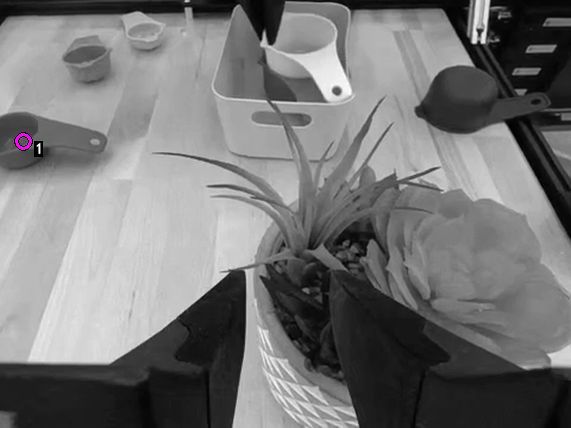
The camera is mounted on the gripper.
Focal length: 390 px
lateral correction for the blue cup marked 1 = Left
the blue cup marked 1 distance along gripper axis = 0.349 metres
